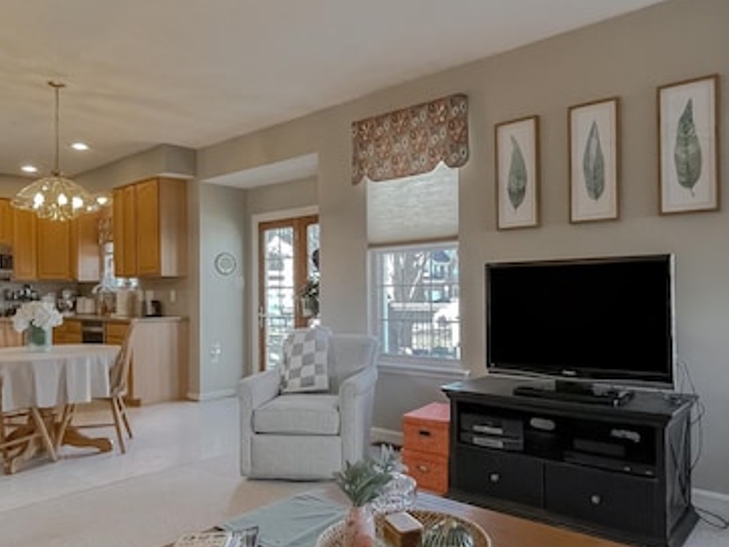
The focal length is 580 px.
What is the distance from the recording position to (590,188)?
10.5 ft

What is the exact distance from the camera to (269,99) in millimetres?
4728

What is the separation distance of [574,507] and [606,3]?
2.59 metres

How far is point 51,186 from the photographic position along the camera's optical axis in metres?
4.69

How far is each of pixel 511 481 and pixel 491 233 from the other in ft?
5.12

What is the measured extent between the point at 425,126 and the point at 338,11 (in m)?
1.06

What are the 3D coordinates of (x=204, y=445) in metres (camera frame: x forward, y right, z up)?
(4.44, -1.16, -1.28)

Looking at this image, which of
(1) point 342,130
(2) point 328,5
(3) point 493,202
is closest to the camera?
(2) point 328,5

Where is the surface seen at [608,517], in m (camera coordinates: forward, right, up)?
(2.52, 1.12, -1.11)

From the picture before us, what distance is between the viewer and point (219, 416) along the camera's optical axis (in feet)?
18.0

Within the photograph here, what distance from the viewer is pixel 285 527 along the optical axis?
1.79 meters

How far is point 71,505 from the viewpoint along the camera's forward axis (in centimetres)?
327

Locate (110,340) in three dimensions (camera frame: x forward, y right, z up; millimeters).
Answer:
(6509, -2683, -718)

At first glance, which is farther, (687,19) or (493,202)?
(493,202)

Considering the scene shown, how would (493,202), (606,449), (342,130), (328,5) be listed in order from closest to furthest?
(606,449) → (328,5) → (493,202) → (342,130)

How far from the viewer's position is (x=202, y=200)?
6385mm

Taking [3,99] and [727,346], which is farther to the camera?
[3,99]

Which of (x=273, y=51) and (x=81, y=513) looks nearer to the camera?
(x=81, y=513)

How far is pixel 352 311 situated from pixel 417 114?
5.25ft

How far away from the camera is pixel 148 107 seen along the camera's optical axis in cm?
498

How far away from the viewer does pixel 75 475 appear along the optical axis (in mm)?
3831

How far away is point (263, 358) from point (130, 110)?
2.98 meters

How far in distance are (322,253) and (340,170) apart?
701 mm
